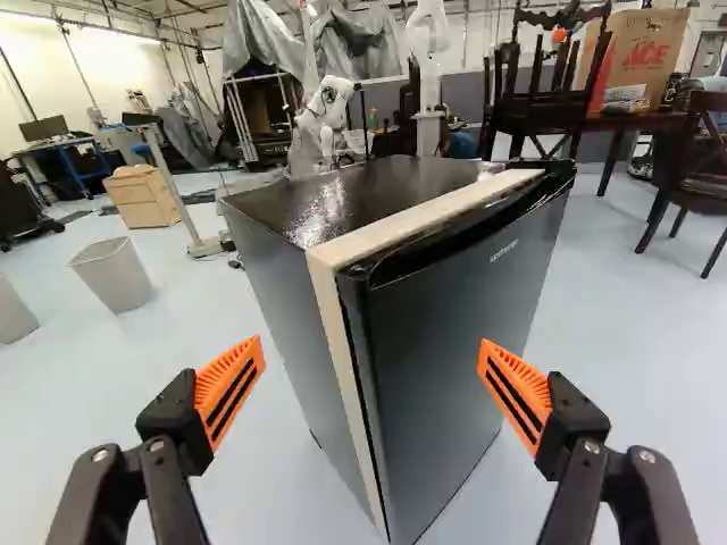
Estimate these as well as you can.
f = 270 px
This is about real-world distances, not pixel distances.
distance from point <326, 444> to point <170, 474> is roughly 756 mm
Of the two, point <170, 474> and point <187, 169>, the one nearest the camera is point <170, 474>.
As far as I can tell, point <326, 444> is 745 mm from the camera.
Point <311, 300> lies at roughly 320 mm from the camera.
